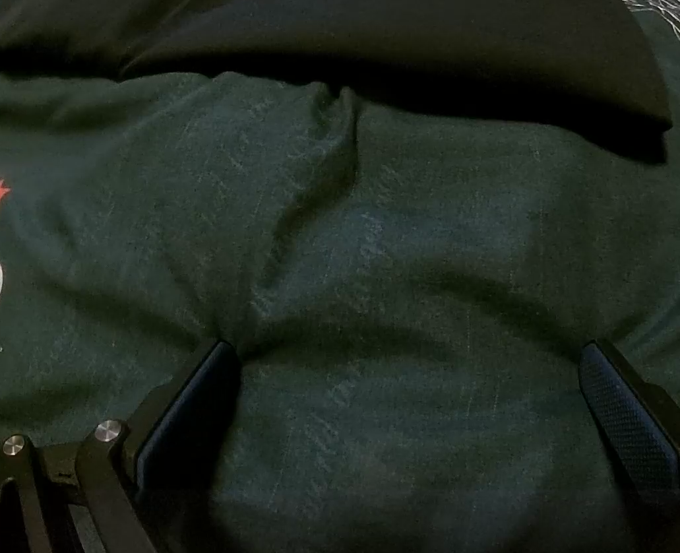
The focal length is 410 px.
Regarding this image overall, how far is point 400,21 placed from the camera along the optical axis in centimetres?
12.9

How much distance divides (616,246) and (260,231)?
106 millimetres

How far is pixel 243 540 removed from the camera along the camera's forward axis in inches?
3.30

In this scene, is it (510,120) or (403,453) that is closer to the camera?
(403,453)

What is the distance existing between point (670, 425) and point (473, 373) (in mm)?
49

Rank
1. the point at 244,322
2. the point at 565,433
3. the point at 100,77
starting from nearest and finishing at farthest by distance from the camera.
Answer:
1. the point at 565,433
2. the point at 244,322
3. the point at 100,77

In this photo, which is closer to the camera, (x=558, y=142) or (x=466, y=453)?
(x=466, y=453)

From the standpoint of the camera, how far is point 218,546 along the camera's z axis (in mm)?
83

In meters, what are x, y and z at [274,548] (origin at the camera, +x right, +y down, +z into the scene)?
(-0.019, 0.066, 0.082)

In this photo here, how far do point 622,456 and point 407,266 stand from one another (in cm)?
7.5

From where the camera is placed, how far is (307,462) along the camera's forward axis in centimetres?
9.1

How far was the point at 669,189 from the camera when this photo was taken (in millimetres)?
104

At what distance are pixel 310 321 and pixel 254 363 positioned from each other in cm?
2.0

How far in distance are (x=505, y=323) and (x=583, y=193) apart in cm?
5.1

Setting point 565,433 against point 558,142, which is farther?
point 558,142

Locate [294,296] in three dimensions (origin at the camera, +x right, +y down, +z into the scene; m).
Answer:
(-0.012, 0.005, 0.108)

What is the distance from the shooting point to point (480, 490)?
3.23 inches

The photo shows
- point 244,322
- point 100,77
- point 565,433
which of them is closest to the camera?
point 565,433

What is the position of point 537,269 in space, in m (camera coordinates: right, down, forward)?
(0.053, -0.001, 0.101)

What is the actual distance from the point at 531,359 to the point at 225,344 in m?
0.079

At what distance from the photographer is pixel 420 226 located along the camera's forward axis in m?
0.111

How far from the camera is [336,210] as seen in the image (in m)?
0.118

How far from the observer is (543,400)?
0.089m
